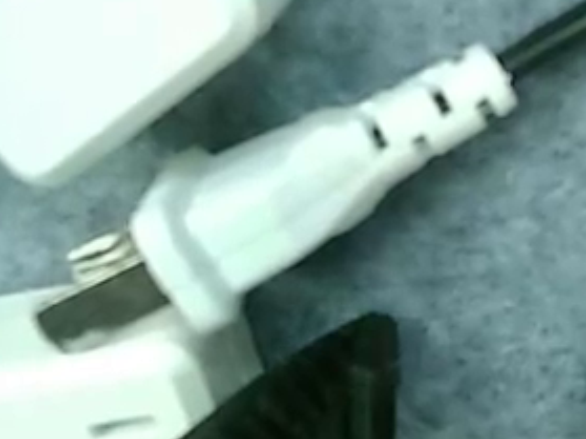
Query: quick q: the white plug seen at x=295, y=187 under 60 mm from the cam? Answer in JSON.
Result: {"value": false}
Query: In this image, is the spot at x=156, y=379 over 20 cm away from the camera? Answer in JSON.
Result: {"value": false}
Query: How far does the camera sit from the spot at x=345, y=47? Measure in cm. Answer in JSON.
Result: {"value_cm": 10.3}
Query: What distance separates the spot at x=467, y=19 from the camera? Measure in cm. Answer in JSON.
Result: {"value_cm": 9.9}
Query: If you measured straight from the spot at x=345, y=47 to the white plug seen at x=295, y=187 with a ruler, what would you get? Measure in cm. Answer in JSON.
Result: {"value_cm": 1.9}
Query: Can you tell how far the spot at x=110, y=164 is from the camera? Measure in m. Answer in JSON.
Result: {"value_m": 0.113}
